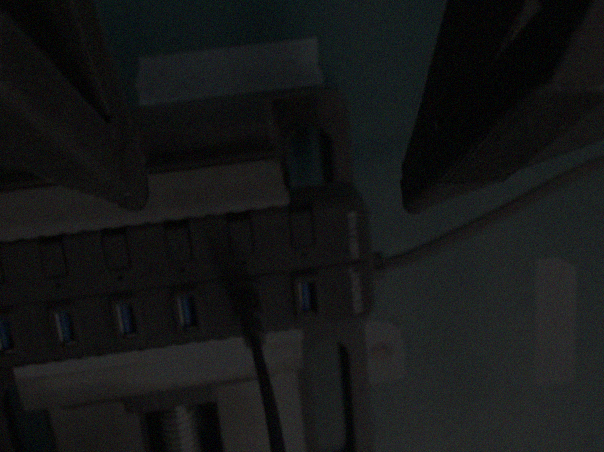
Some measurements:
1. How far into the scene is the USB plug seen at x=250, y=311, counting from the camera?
Close to 9.8 inches.
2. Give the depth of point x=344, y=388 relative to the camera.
Point x=344, y=388 sits about 13.7 inches away.
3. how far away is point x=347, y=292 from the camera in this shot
Its depth is about 10.6 inches.
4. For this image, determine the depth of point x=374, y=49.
11.7 inches or so.
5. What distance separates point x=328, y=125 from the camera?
It's roughly 11.7 inches from the lens.
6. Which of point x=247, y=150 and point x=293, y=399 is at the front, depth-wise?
Point x=247, y=150 is nearer the lens.
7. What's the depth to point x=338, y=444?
Point x=338, y=444 sits about 14.2 inches away.
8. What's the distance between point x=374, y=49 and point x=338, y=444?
approx 7.2 inches
